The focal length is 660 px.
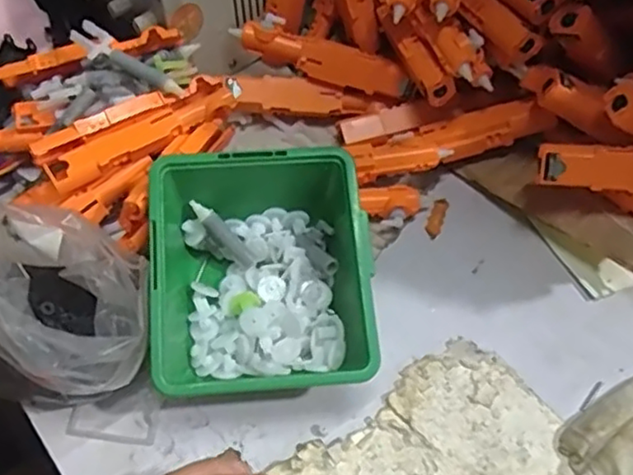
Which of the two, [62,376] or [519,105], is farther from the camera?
[519,105]

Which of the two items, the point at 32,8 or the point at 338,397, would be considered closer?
the point at 338,397

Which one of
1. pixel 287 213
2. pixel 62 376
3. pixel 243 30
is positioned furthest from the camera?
pixel 243 30

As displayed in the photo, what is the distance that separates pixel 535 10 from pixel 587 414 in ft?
0.730

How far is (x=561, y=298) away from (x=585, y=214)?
0.050 meters

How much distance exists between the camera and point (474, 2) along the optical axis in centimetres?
39.9

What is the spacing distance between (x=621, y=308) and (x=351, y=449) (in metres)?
0.179

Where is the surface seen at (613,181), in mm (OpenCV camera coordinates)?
(162, -31, 366)

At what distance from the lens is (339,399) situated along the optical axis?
349 millimetres

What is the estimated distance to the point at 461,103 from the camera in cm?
43.1

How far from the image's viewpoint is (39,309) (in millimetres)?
335

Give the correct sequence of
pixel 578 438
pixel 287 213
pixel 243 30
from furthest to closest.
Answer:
pixel 243 30
pixel 287 213
pixel 578 438

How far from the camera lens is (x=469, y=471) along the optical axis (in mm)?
332

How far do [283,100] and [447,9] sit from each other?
4.72 inches

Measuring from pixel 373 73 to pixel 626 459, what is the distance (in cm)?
26.3

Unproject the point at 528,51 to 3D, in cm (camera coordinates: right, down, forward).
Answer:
(12.3, -10.8, 38.9)

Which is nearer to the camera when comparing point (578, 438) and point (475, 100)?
point (578, 438)

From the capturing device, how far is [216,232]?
0.368 meters

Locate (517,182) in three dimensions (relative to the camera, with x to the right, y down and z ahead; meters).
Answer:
(0.125, -0.034, 0.419)

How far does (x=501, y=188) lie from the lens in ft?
1.391

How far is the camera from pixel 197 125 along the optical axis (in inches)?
15.54

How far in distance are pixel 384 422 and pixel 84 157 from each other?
219 mm

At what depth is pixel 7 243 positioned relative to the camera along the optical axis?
0.315 m
